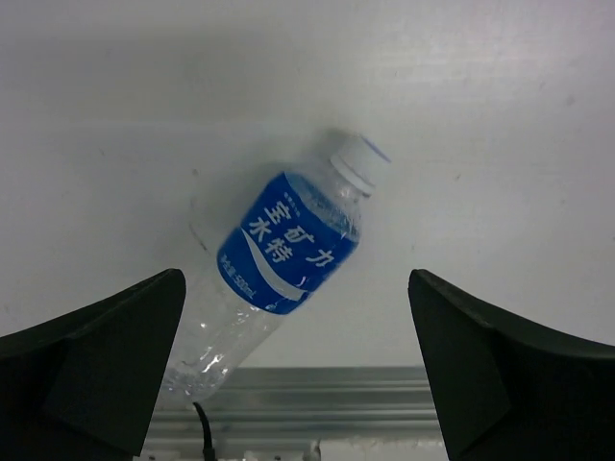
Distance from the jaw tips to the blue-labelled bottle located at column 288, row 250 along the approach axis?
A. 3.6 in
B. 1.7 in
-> B
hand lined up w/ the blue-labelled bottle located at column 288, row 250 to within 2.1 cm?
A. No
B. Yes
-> A
